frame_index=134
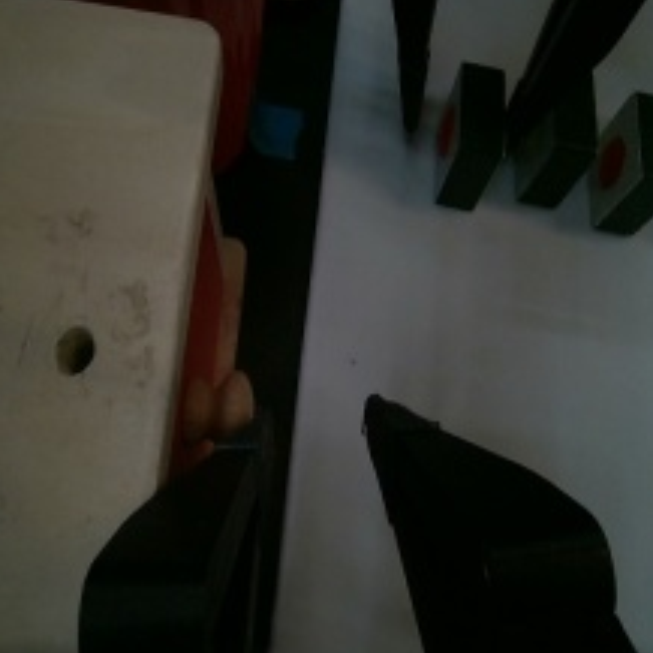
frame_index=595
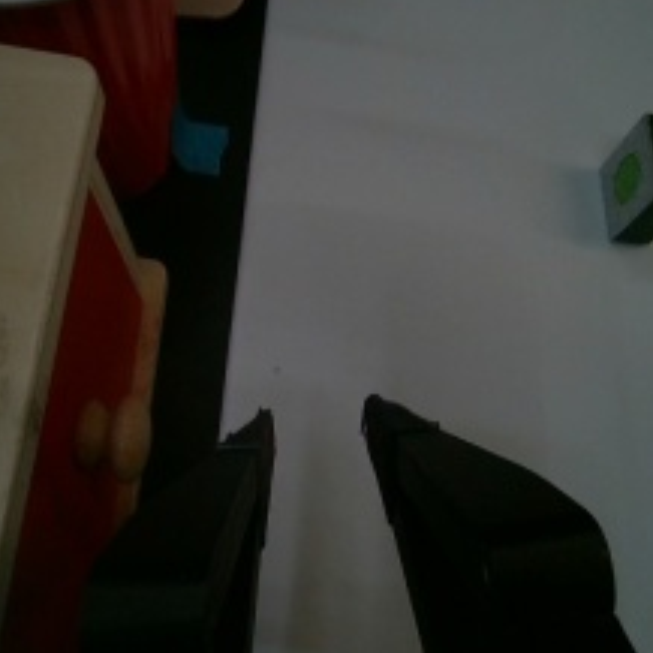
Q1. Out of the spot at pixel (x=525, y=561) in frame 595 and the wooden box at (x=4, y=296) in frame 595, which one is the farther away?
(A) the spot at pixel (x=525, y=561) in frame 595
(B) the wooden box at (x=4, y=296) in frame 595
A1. (B) the wooden box at (x=4, y=296) in frame 595

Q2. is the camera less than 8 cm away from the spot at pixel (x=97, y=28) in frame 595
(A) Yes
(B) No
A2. (B) No

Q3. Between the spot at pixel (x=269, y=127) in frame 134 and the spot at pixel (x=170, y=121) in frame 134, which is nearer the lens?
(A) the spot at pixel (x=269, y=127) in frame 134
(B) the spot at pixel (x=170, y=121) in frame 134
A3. (B) the spot at pixel (x=170, y=121) in frame 134

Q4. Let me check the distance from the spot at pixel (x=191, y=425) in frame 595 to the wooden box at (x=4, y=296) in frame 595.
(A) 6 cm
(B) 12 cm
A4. (B) 12 cm

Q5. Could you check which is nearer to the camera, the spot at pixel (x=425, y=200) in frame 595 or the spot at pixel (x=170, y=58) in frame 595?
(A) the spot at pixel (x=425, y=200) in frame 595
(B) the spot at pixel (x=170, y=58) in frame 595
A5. (B) the spot at pixel (x=170, y=58) in frame 595

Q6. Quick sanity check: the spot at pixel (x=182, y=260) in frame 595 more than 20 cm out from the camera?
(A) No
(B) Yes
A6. (B) Yes

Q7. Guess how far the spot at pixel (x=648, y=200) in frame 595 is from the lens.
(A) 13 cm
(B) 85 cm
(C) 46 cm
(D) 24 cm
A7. (D) 24 cm

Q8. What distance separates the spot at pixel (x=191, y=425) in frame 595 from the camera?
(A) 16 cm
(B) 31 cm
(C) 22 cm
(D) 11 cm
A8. (C) 22 cm

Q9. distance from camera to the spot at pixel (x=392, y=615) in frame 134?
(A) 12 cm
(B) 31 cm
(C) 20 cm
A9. (C) 20 cm

